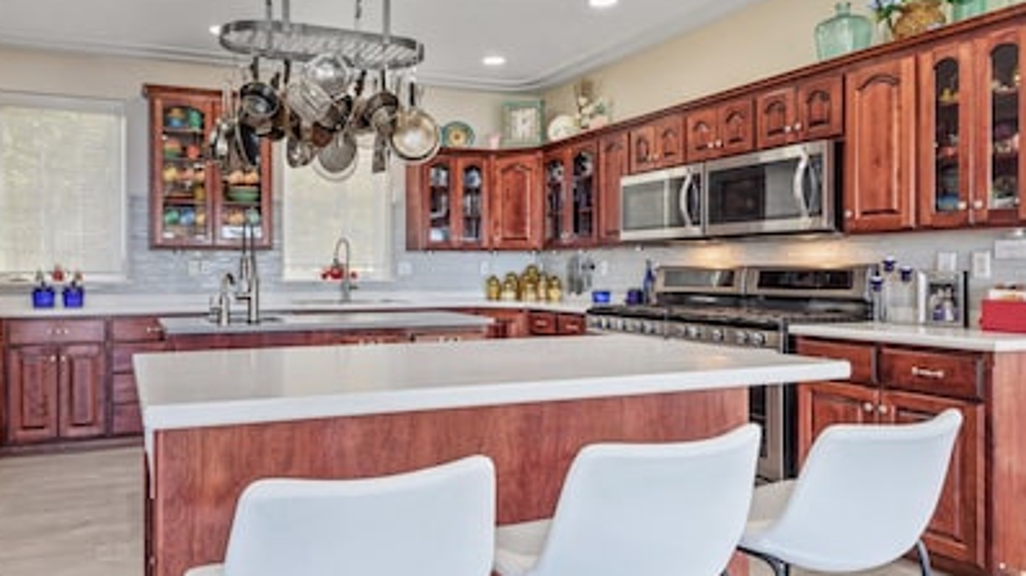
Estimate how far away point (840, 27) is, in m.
3.957
